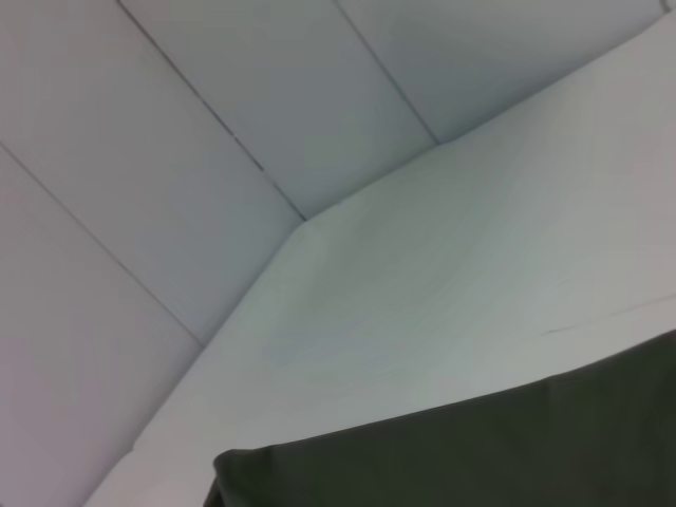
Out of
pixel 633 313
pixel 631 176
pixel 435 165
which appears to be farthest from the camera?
pixel 435 165

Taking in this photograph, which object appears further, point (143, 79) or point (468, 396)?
point (143, 79)

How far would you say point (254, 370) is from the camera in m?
0.866

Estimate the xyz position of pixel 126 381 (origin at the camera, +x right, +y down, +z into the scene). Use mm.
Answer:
(-350, 201, 1035)

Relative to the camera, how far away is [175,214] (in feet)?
3.895

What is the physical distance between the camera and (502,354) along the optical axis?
0.507m

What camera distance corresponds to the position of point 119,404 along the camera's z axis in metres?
1.017

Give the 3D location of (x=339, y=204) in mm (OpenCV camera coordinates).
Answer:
(-9, -107, 1300)

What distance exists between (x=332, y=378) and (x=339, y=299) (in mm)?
192

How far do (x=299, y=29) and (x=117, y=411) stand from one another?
696 millimetres

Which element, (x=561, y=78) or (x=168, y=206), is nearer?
(x=561, y=78)

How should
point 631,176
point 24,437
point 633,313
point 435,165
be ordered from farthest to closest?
1. point 435,165
2. point 24,437
3. point 631,176
4. point 633,313

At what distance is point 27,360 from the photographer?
94.1 centimetres

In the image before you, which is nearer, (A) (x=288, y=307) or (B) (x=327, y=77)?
(A) (x=288, y=307)

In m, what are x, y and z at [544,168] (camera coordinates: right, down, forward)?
(0.233, -0.102, 0.746)

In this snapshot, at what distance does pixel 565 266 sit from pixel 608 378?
164 mm

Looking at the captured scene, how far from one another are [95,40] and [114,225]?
0.343 meters

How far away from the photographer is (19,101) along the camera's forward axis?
40.75 inches

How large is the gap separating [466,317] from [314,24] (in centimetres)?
68.4

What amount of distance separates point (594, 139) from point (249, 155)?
2.558ft

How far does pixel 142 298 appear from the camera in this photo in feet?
3.598

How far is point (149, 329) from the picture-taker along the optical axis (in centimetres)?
109.1

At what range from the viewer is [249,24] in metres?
1.130
